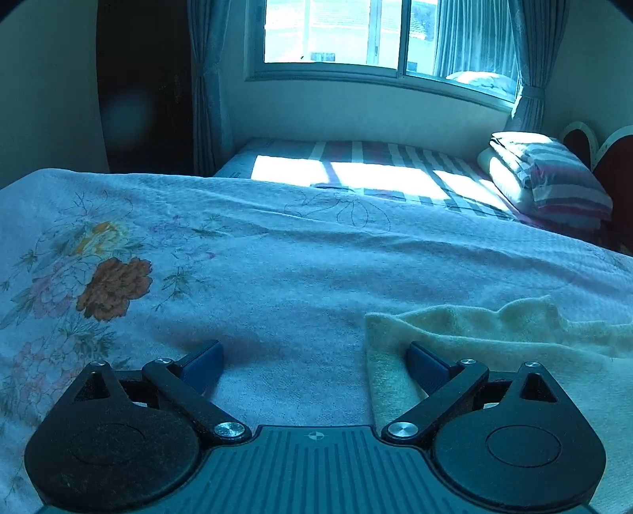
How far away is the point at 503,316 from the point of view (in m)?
0.156

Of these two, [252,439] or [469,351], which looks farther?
[469,351]

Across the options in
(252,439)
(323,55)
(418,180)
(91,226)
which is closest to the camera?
(252,439)

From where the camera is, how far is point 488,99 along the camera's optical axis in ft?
4.300

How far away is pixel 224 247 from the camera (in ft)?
0.679

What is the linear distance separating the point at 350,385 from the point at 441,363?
0.141 ft

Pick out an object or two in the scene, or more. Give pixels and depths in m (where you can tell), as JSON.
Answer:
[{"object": "bedspread", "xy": [277, 269], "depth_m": 0.192}, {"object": "sweater", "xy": [495, 336]}]

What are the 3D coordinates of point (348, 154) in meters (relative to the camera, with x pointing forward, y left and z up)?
(1.386, -0.153, 0.596)

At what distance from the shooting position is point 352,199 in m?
0.277

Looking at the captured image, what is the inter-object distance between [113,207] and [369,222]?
260mm

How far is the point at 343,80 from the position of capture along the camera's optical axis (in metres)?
1.371

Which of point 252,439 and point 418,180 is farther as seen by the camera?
point 418,180

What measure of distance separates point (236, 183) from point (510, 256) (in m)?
0.276

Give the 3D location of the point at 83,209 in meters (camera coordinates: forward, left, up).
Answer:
(0.249, 0.261, 0.072)

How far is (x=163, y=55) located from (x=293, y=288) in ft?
6.471

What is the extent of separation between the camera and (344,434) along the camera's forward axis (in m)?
0.063

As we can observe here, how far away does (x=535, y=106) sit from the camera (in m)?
1.167

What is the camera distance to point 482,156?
1374 millimetres
